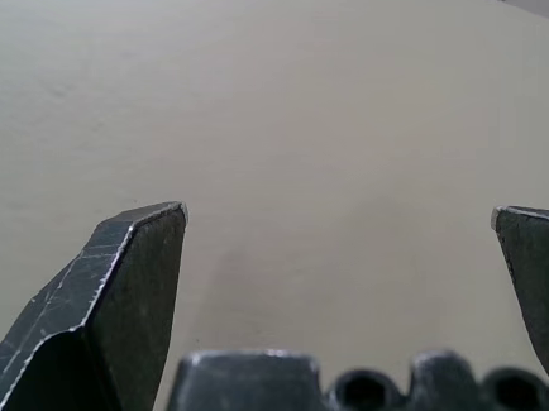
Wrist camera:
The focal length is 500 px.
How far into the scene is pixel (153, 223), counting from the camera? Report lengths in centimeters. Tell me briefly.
Pixel (153, 223) has a depth from the camera of 8.1 cm.
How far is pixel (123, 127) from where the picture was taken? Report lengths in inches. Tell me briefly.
Pixel (123, 127) is at a depth of 5.8 in.
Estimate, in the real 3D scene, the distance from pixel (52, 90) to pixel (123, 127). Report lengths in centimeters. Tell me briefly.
Pixel (123, 127) lies at a distance from pixel (52, 90) of about 2.7 cm.
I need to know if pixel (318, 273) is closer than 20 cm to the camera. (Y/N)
Y
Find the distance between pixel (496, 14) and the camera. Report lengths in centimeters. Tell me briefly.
The estimated depth of pixel (496, 14) from the camera is 18.8 cm.
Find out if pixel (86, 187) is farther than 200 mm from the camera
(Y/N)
N
